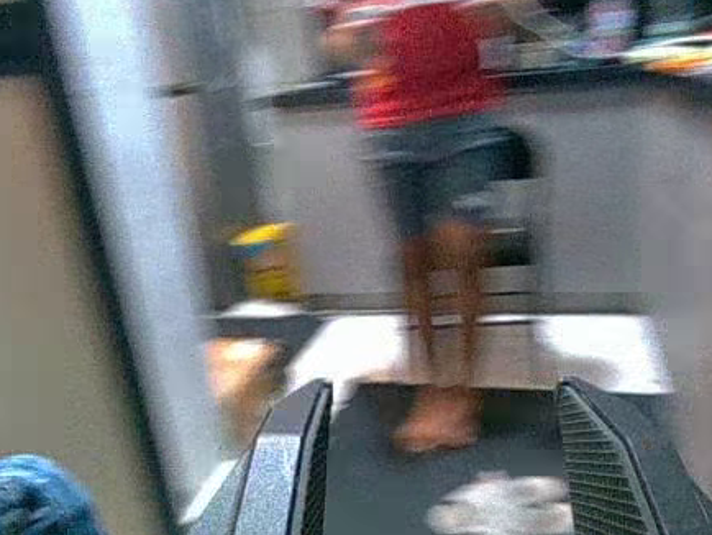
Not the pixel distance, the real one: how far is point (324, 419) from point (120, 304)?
~1.057 meters
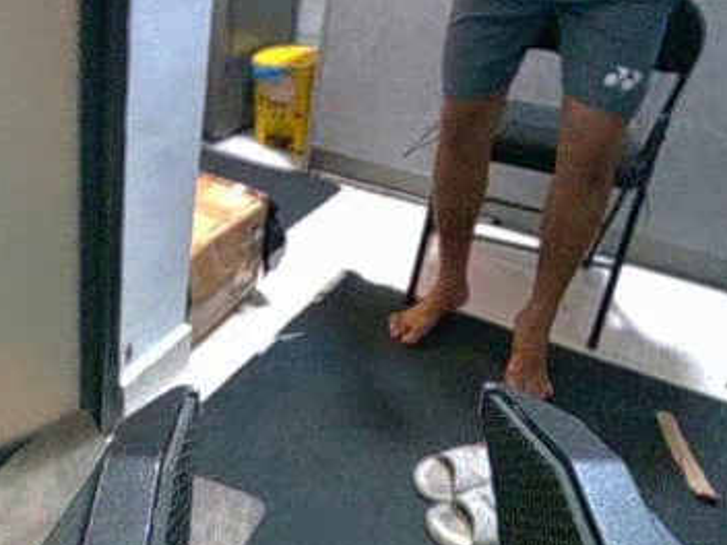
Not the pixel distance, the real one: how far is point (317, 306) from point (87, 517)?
~1.621 meters
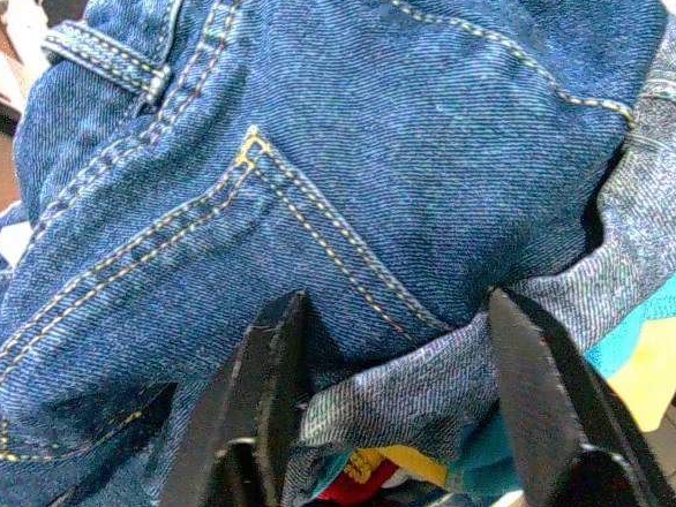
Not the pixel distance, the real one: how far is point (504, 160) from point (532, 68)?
~0.022 meters
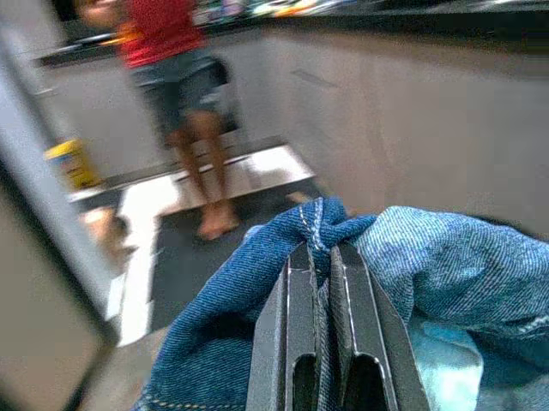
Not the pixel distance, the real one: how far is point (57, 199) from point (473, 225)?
~1.105 meters
